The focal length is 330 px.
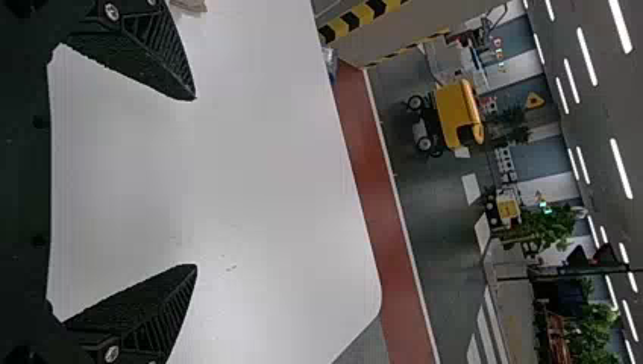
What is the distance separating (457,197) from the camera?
5378mm

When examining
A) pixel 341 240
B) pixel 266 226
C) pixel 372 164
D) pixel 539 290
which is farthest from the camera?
pixel 539 290

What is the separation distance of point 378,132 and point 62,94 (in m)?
3.031

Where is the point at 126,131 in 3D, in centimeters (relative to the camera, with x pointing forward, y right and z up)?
(23.3, -14.2, 3.5)

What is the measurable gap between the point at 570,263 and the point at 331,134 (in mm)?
6540

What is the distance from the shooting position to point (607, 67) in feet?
18.827

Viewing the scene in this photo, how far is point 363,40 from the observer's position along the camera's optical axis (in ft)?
8.025

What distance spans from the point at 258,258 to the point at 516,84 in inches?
517.37

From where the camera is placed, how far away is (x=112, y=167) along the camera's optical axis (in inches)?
8.63

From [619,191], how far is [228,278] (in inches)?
376.93

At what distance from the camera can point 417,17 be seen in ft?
7.521

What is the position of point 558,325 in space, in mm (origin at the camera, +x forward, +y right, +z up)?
(10147, 7231, -4507)

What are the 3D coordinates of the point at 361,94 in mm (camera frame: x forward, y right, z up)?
(3035, 325, 791)

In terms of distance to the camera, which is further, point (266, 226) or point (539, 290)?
point (539, 290)

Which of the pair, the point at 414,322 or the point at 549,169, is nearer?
the point at 414,322

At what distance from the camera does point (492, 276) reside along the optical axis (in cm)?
605.0

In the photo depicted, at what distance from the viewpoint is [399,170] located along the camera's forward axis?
11.008ft

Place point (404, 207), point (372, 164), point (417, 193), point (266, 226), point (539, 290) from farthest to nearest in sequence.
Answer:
point (539, 290) → point (417, 193) → point (404, 207) → point (372, 164) → point (266, 226)

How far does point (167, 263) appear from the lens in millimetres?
235

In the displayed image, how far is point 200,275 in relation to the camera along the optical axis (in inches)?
10.02

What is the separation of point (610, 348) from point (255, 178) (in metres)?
13.179

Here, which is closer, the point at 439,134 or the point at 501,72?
the point at 439,134

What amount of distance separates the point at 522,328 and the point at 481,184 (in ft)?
11.467
